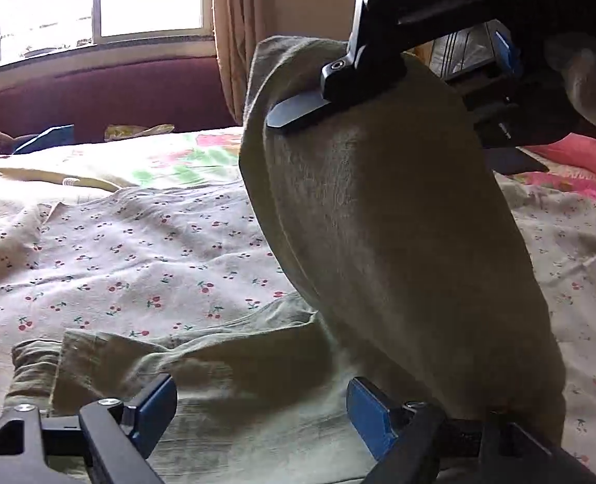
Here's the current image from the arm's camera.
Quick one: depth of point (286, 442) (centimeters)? That's 17.8 centimeters.
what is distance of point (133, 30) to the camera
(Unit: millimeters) Its depth is about 1928 millimeters.
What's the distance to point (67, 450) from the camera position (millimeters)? 77 millimeters.
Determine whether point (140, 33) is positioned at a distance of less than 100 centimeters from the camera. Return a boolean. false
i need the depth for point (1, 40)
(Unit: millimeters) The camera is 1624 millimeters from point (1, 40).
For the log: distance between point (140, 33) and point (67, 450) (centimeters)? I'd say 240.3 centimeters.
